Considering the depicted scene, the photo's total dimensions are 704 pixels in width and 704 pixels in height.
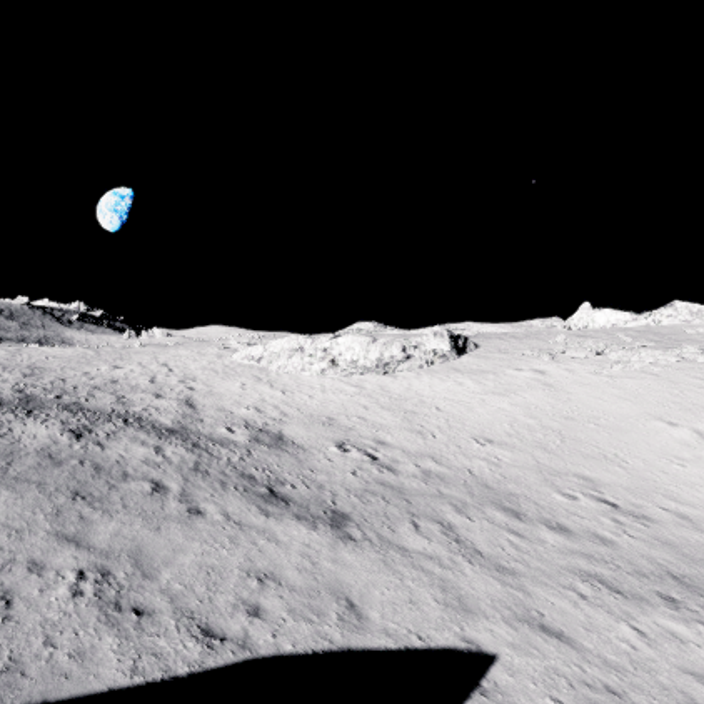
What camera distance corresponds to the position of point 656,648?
11.4m

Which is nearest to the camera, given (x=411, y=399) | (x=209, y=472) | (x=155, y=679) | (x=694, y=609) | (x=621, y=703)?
(x=155, y=679)

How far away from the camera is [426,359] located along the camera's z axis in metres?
33.6

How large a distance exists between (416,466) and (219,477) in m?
7.26

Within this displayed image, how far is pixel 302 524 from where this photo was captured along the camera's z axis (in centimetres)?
1378

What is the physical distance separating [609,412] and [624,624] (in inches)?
608

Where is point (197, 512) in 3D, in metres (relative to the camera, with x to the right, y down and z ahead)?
(-3.92, 4.05, 13.15)

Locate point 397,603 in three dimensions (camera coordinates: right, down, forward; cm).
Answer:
(86, 510, 1119)

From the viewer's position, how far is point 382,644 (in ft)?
32.2

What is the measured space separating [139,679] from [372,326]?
4821 centimetres

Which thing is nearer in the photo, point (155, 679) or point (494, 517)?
point (155, 679)

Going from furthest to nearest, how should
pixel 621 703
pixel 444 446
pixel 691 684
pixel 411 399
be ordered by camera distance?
pixel 411 399 > pixel 444 446 > pixel 691 684 > pixel 621 703

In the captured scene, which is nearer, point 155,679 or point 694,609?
point 155,679

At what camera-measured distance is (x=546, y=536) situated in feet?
51.2

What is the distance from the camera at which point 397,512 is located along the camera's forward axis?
51.2ft

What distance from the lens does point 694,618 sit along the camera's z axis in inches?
503

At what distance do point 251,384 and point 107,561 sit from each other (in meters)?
20.0

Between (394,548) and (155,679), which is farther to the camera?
(394,548)

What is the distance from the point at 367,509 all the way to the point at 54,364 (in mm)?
26648

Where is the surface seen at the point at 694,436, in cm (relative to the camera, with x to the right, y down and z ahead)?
(1372, 340, 2363)

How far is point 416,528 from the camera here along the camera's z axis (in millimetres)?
14847

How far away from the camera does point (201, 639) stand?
8747mm

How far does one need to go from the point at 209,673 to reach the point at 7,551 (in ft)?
15.9
